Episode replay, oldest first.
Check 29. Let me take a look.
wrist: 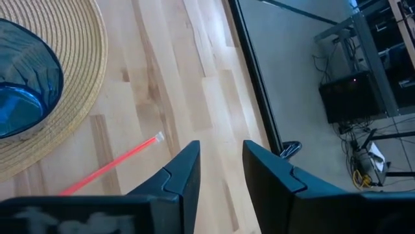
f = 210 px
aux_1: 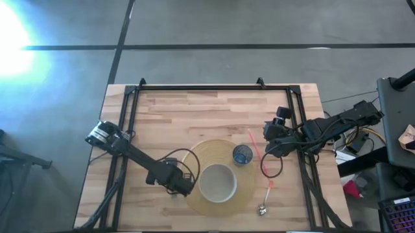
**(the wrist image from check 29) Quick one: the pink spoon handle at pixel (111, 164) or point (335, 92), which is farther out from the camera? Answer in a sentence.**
Of the two, point (335, 92) and the pink spoon handle at pixel (111, 164), the farther is point (335, 92).

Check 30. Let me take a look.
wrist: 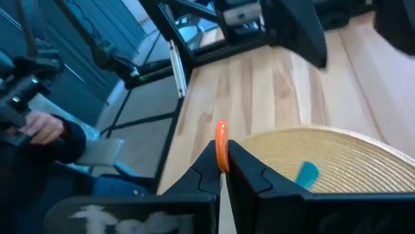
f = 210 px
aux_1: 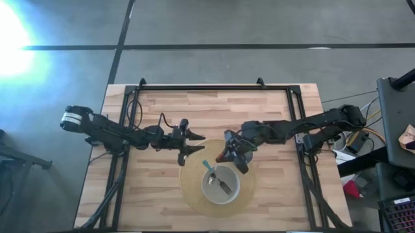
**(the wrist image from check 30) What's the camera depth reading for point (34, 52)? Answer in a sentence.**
The camera depth at point (34, 52) is 0.49 m.

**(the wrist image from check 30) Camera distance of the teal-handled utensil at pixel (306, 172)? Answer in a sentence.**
Along the camera's viewing axis, the teal-handled utensil at pixel (306, 172) is 0.22 m out.

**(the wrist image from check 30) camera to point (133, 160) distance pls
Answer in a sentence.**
Point (133, 160) sits 1.80 m from the camera.

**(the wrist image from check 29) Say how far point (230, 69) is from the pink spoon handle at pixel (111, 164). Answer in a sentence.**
The pink spoon handle at pixel (111, 164) lies at a distance from point (230, 69) of about 0.29 m.

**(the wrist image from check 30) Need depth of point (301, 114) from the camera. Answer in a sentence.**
The range from the camera to point (301, 114) is 0.37 m.

